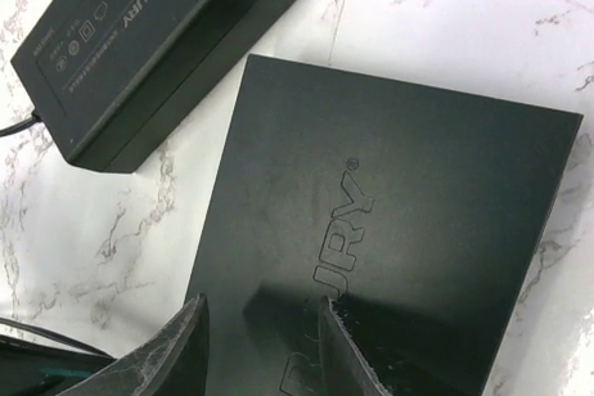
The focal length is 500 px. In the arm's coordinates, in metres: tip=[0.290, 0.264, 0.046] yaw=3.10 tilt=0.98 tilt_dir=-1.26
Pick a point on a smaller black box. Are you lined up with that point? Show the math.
Smaller black box: pixel (157, 13)
Going straight down, the gripper lands at: (281, 309)
Error right in the image ≈ -0.038 m
Error up in the image ≈ 0.098 m
Image right, in the arm's axes = (cos(yaw), sin(yaw)) = (cos(3.10), sin(3.10)) = (-0.999, 0.042)
Image up, in the arm's axes = (-sin(yaw), cos(yaw)) = (-0.042, -0.999)
Move = error right · image right + error up · image up = -0.038 · (-0.999, 0.042) + 0.098 · (-0.042, -0.999) = (0.034, -0.099) m
New position = tip + move = (0.290, 0.264) + (0.034, -0.099) = (0.324, 0.165) m
Distance to move = √(0.034² + (-0.099)²) = 0.105 m
Lined up (within 0.02 m)? 0.105 ≥ 0.02, so no
